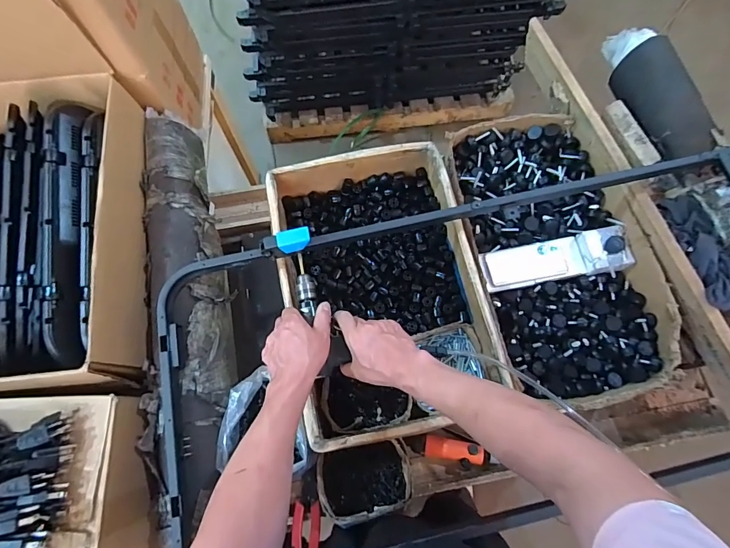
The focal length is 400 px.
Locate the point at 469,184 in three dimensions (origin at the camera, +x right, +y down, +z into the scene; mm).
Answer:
(229, -196, 872)

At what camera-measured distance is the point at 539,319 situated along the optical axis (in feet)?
2.633

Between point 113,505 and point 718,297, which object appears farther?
point 718,297

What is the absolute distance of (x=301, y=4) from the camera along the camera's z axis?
4.021 feet

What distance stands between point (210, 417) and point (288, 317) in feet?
0.700

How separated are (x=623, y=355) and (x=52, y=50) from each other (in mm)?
1343

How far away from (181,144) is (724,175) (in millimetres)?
1061

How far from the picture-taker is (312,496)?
2.527ft

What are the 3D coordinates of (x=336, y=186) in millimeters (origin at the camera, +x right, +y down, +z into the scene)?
(-62, -188, 856)

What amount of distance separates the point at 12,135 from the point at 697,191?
4.091 feet

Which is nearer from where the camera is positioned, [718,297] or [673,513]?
[673,513]

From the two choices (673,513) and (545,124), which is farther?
(545,124)

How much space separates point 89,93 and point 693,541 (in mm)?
1057

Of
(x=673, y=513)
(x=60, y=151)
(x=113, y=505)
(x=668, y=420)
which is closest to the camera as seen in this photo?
(x=673, y=513)

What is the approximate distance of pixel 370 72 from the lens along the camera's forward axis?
5.355ft

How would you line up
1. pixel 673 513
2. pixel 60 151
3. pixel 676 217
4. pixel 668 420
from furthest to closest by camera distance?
1. pixel 668 420
2. pixel 676 217
3. pixel 60 151
4. pixel 673 513

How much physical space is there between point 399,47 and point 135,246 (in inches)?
46.19

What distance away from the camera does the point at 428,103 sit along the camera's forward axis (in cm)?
173.2

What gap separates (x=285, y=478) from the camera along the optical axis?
48.0 cm

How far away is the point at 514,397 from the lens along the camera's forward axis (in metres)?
0.454

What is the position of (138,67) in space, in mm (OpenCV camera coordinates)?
(-422, -386, 742)

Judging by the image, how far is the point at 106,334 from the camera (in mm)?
615

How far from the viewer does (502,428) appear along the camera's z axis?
1.478ft
